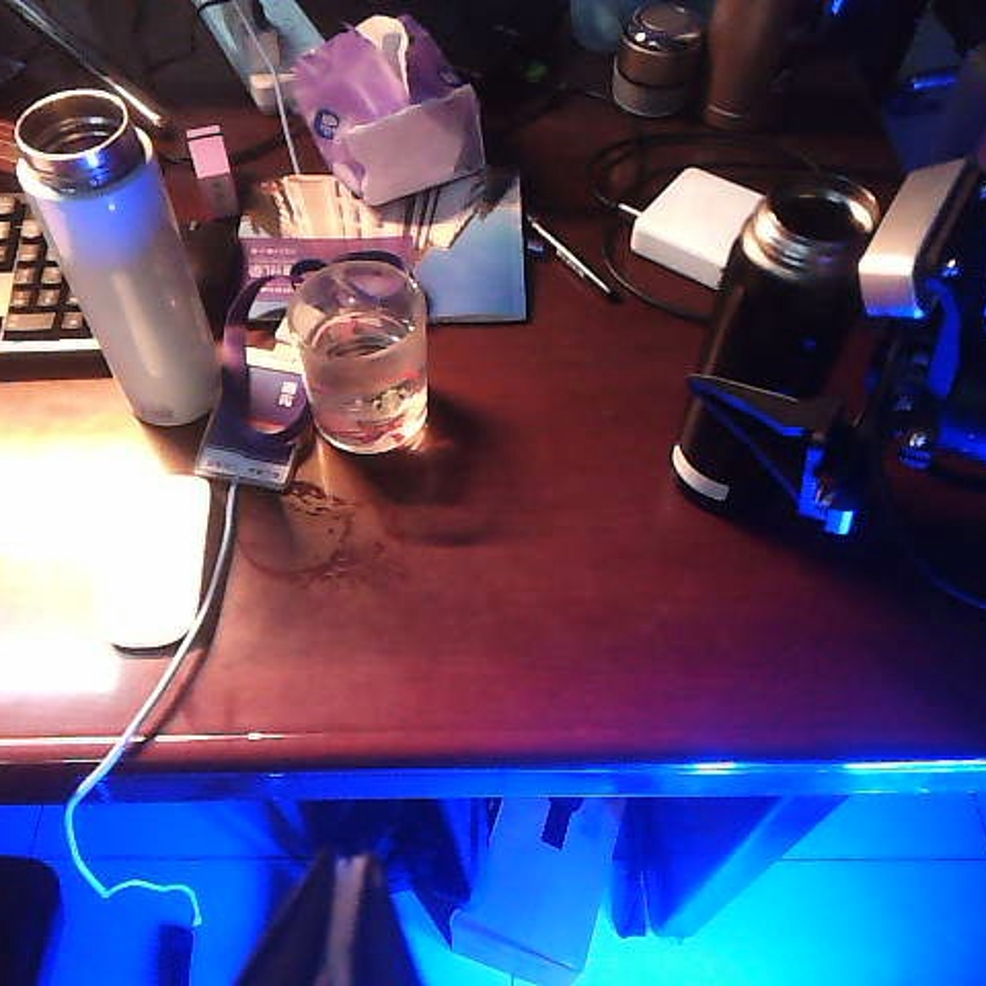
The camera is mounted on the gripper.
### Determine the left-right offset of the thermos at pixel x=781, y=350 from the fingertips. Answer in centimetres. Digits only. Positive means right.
16.5

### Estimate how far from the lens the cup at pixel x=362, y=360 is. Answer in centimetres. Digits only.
50.7

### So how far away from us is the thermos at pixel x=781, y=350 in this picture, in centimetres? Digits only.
43.6

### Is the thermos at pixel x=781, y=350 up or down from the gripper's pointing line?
down

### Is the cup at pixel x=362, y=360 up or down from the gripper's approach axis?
down

